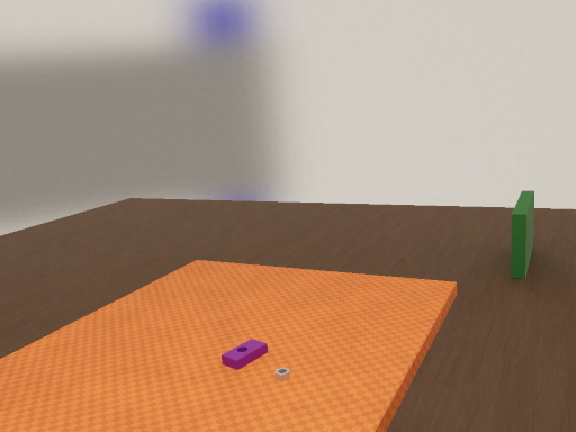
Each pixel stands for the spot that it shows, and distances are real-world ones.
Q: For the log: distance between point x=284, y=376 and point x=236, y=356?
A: approx. 91 mm
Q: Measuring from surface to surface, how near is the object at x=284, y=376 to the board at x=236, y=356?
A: approx. 61 mm
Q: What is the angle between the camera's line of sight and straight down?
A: approx. 77°
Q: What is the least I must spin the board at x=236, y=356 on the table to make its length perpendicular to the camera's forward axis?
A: approx. 50°
